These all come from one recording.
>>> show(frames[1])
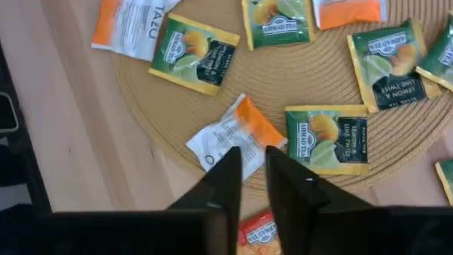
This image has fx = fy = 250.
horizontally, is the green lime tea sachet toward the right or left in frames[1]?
right
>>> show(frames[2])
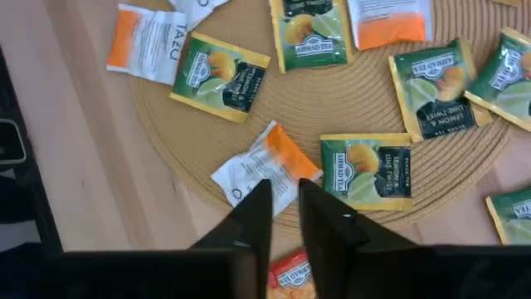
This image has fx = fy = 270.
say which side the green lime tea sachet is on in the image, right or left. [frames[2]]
right
